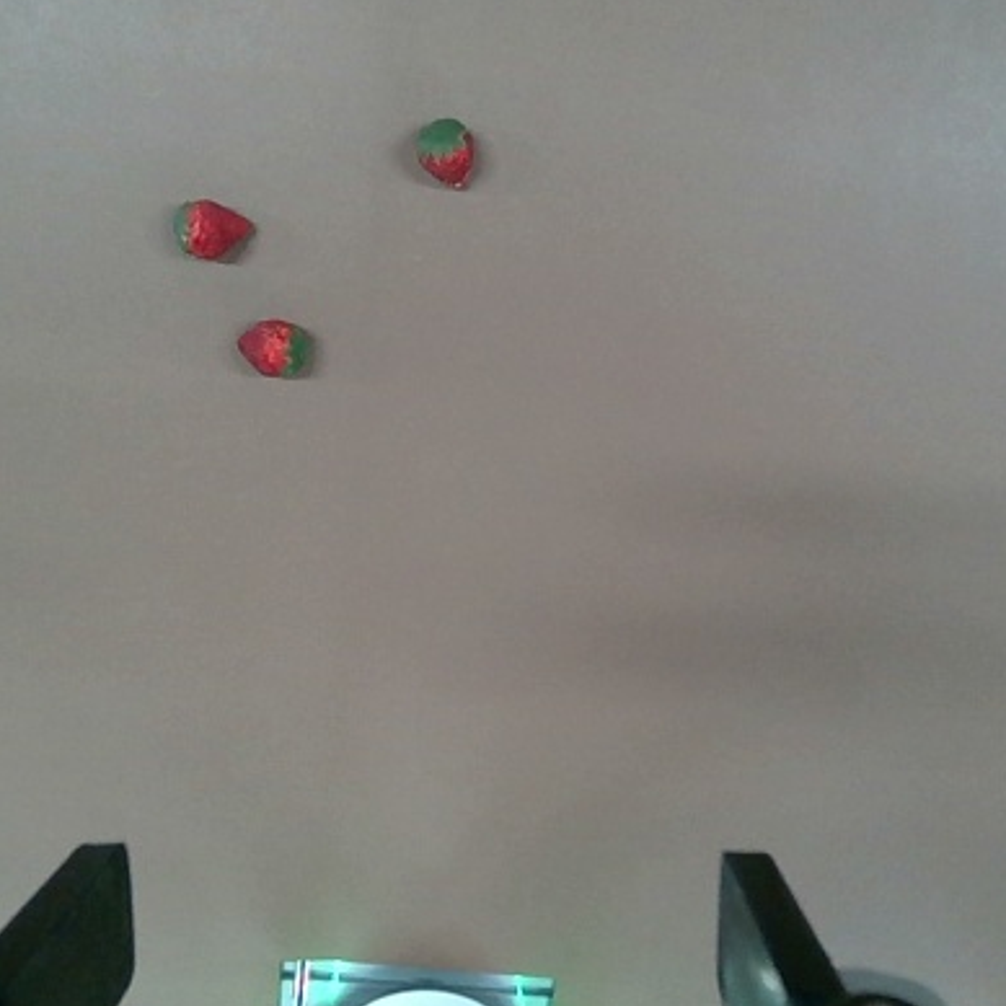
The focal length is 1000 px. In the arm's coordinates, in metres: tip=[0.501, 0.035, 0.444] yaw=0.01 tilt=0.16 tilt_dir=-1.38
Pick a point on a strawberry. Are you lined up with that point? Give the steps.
Strawberry: pixel (446, 146)
Going straight down, the gripper lands at: (450, 400)
Error right in the picture ≈ 0.001 m
Error up in the picture ≈ 0.142 m
Picture right, in the arm's axes = (cos(yaw), sin(yaw)) = (cos(0.01), sin(0.01)) = (1.000, 0.010)
Picture up, in the arm's axes = (-sin(yaw), cos(yaw)) = (-0.010, 1.000)
Move = error right × picture right + error up × picture up = 0.001 × (1.000, 0.010) + 0.142 × (-0.010, 1.000) = (0.000, 0.142) m
New position = tip + move = (0.501, 0.035) + (0.000, 0.142) = (0.501, 0.177) m
Length of the move = √(0.000² + 0.142²) = 0.142 m
Lined up (within 0.02 m)? 0.142 ≥ 0.02, so no
